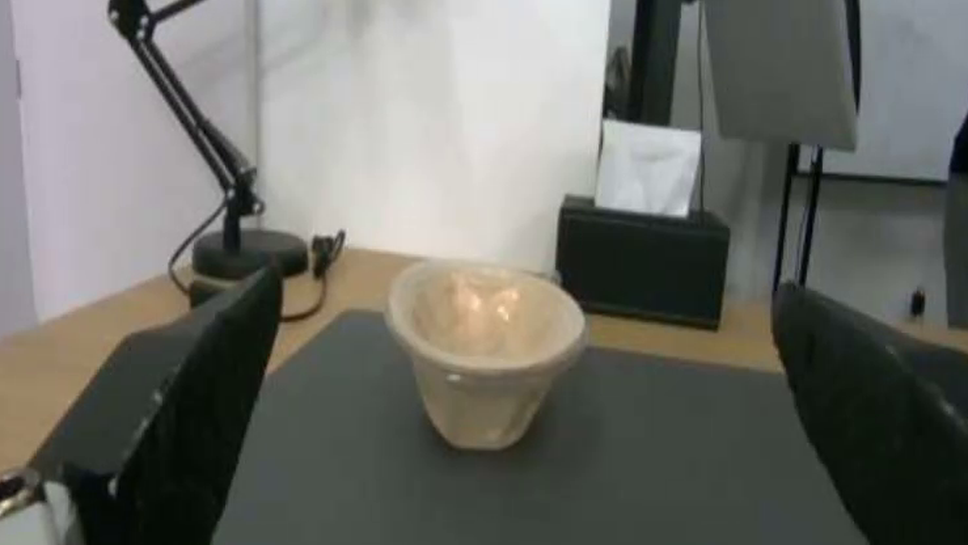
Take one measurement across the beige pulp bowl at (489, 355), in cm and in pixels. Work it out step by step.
Actual size ~ 14.1 cm
Edges: (392, 287), (545, 394)
Size in the image = sqrt((545 - 392)**2 + (394 - 287)**2) = 187 px
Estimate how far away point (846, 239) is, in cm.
267.0
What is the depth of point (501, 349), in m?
0.551
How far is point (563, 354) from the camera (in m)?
0.428
